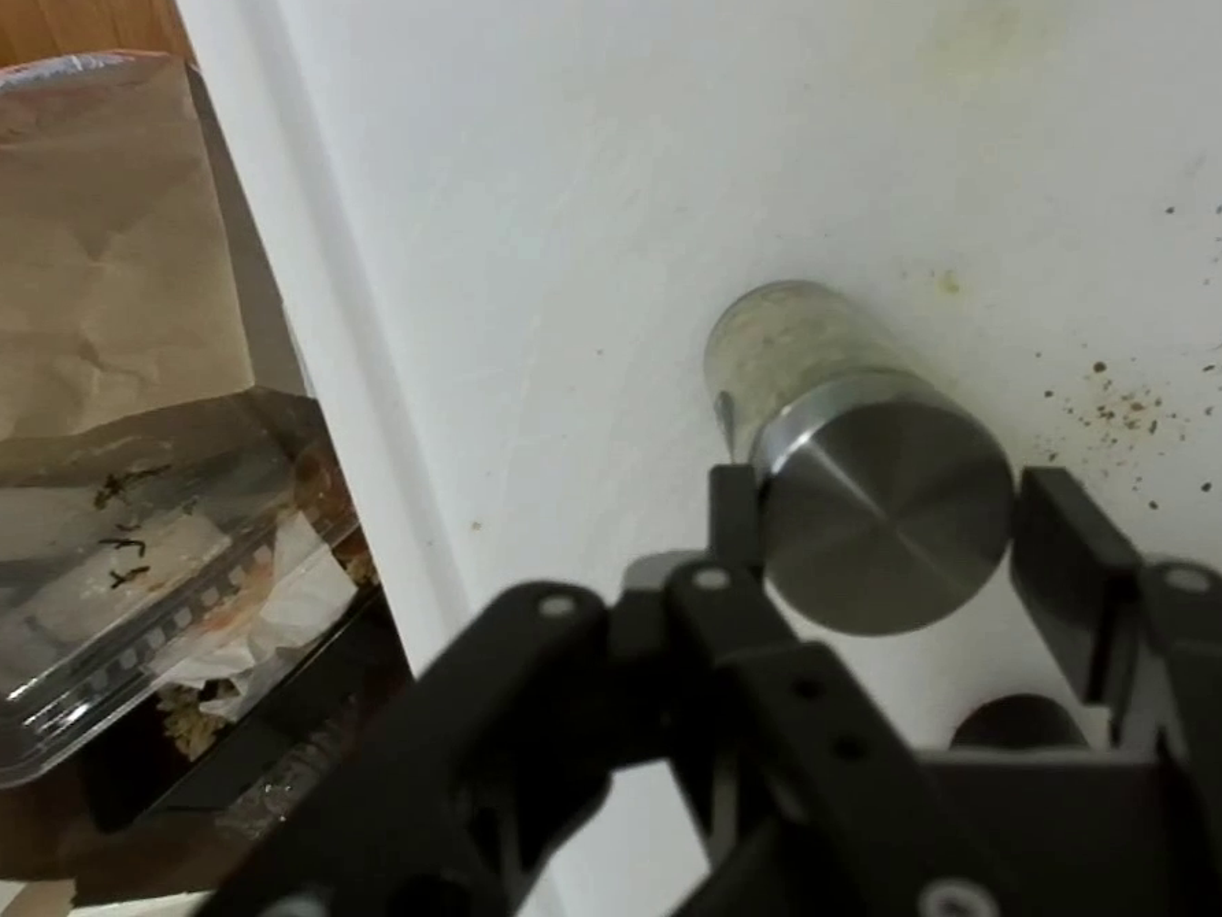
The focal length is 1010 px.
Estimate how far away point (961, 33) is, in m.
0.230
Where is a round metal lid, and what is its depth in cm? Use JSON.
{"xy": [891, 487], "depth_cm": 16.4}
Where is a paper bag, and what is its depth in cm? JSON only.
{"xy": [32, 318], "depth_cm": 38.8}
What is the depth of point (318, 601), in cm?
47.7
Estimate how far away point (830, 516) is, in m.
0.165
